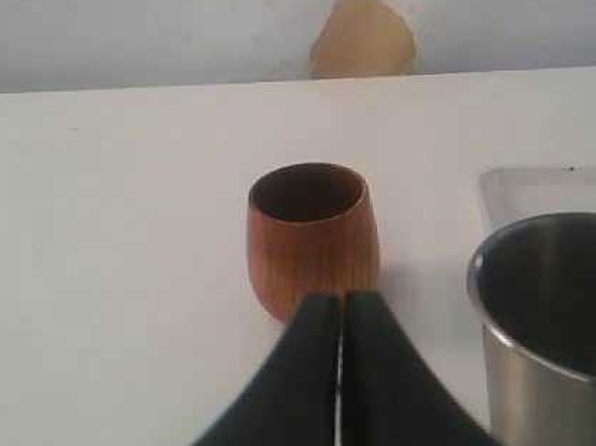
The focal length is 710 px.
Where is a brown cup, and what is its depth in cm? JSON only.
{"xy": [313, 242], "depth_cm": 35.4}
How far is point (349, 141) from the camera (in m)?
0.60
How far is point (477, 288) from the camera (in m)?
0.28
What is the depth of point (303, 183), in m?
0.41
